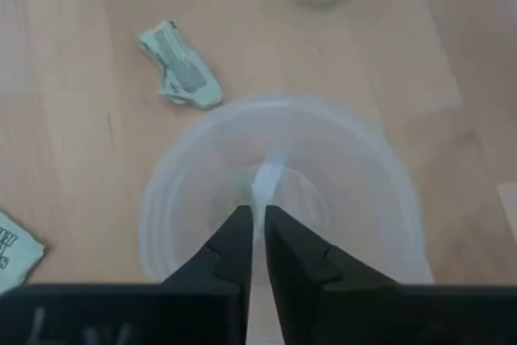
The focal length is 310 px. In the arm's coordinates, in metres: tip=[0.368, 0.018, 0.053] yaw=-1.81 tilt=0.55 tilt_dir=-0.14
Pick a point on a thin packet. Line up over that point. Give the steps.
Thin packet: at (268, 180)
Going straight down, the gripper lands at: (254, 227)
Offset right in the picture ≈ 0.005 m
Offset up in the picture ≈ 0.020 m
Picture right, in the arm's axes = (cos(yaw), sin(yaw)) = (cos(-1.81), sin(-1.81)) = (-0.237, -0.972)
Picture up, in the arm's axes = (-sin(yaw), cos(yaw)) = (0.972, -0.237)
Move = offset right · picture right + offset up · picture up = 0.005 · (-0.237, -0.972) + 0.020 · (0.972, -0.237) = (0.018, -0.010) m
New position = tip + move = (0.368, 0.018) + (0.018, -0.010) = (0.386, 0.008) m
Distance to move = √(0.018² + (-0.010)²) = 0.021 m
Lined up already (within 0.02 m)? 0.021 ≥ 0.02, so no
